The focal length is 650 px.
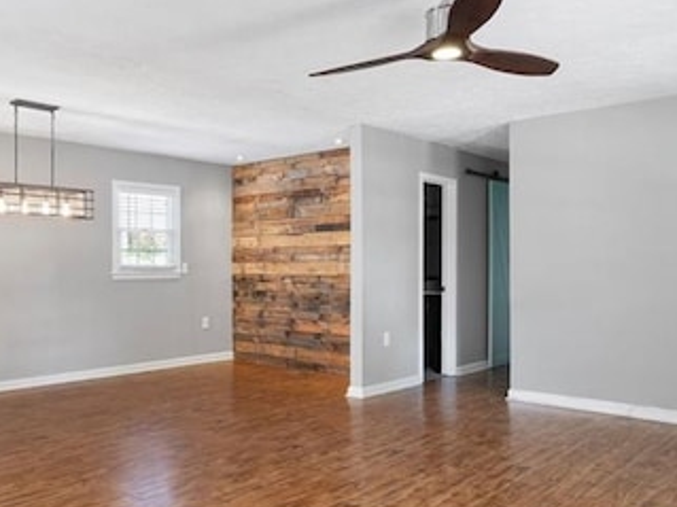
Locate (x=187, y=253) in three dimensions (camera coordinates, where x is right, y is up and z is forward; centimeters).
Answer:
(-186, 0, 782)

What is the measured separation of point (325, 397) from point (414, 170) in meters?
2.45

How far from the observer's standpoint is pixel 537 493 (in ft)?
12.1

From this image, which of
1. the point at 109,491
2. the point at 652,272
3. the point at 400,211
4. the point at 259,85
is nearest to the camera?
the point at 109,491

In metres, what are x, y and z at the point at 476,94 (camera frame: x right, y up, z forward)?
(0.99, 1.19, 5.23)

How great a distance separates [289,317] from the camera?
7.72 m

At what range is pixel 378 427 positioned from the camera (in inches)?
197

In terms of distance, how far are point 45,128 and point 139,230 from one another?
71.0 inches

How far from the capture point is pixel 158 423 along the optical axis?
15.9 ft

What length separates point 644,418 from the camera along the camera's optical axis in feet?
18.4

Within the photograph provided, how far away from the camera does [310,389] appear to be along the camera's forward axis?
21.2 ft

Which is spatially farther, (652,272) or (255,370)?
(255,370)

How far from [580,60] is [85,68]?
10.3 ft

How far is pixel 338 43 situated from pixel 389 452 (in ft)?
8.41

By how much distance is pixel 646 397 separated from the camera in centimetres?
564

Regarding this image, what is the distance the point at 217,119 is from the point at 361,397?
9.19ft

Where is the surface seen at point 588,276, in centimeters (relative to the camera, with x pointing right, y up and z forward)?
(201, -20, 589)

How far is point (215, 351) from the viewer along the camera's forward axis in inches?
320

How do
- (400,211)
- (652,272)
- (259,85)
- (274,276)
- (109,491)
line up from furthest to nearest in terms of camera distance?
(274,276) > (400,211) > (652,272) > (259,85) > (109,491)

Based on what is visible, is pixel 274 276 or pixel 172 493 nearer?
pixel 172 493

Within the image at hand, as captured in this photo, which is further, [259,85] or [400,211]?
[400,211]

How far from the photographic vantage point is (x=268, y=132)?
6.34 m

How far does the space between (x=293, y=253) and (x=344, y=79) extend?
333cm
